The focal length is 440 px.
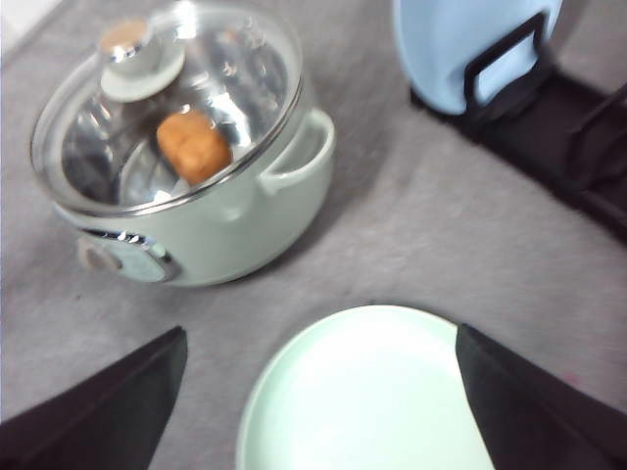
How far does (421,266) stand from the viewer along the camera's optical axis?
392 millimetres

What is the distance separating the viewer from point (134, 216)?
1.026 ft

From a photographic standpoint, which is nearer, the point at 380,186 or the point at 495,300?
the point at 495,300

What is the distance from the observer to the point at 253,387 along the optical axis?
366mm

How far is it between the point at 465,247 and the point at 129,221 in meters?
0.28

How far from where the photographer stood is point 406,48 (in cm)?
39.5

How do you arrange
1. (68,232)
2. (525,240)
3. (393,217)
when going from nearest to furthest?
(525,240)
(393,217)
(68,232)

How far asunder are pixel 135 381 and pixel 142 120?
16.28 inches

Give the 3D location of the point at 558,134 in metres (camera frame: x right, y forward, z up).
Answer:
(0.226, 0.426, 0.095)

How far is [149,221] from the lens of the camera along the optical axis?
0.32 metres

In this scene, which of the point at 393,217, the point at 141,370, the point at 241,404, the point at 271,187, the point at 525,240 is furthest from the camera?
the point at 393,217

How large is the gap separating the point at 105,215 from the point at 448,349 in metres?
0.27

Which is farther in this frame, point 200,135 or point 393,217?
point 393,217

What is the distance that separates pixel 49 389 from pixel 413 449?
1.068 feet

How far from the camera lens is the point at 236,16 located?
1.317 ft

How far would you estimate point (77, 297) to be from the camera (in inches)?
17.80

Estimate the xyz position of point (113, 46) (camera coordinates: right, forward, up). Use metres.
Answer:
(-0.151, 0.322, 0.135)

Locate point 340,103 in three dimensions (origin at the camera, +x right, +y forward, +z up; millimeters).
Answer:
(22, 520, 153)

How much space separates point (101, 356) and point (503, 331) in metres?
0.35

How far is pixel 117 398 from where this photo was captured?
86 millimetres

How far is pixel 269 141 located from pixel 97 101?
0.681 ft

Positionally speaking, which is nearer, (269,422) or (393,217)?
(269,422)

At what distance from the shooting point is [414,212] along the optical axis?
42.2cm
